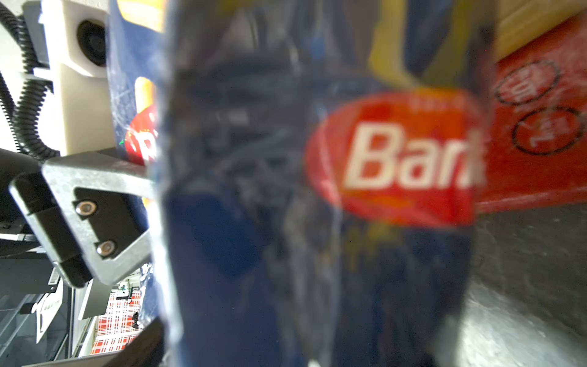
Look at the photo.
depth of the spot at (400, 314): 65 mm
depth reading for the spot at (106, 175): 92 mm
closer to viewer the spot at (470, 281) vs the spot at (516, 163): the spot at (516, 163)
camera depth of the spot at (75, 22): 106 mm
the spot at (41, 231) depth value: 111 mm
